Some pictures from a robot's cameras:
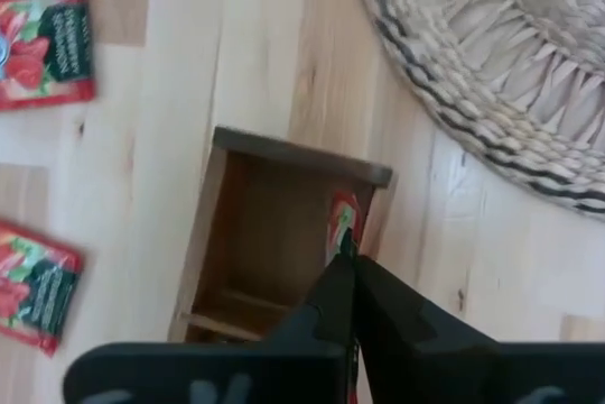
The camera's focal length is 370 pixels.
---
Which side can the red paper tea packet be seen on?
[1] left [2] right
1
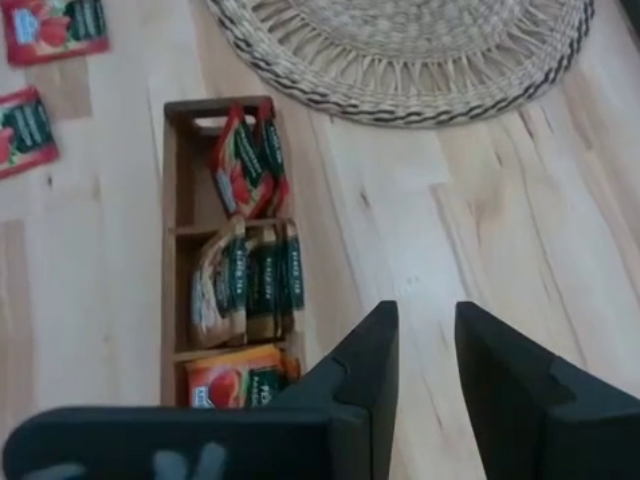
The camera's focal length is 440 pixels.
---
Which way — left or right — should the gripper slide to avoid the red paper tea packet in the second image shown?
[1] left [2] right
2
